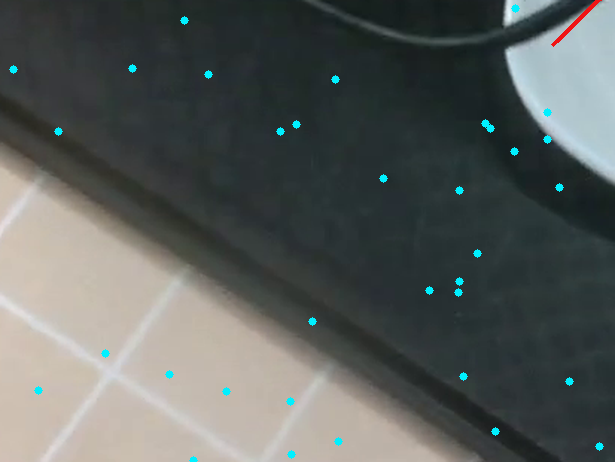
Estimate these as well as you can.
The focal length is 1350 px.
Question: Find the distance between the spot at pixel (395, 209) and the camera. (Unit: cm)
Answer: 38.3 cm

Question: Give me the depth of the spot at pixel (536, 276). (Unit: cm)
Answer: 37.6 cm

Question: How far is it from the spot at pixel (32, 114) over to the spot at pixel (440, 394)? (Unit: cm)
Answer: 13.8 cm

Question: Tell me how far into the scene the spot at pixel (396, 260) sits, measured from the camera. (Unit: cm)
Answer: 38.1 cm

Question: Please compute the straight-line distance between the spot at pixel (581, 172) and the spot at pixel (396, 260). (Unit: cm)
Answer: 5.8 cm

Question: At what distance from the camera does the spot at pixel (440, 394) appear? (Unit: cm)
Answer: 37.5 cm

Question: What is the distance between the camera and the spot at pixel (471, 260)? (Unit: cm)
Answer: 37.9 cm

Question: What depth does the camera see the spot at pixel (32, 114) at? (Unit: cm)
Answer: 39.8 cm

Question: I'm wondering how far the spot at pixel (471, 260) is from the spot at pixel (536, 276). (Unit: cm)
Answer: 1.9 cm

